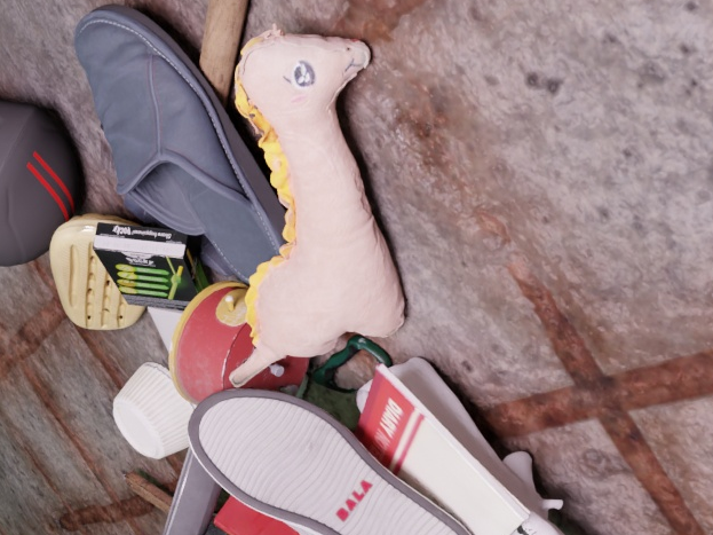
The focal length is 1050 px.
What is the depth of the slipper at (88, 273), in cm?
108.9
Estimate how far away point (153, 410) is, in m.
1.22
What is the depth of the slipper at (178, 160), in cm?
84.0
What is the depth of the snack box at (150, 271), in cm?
96.8
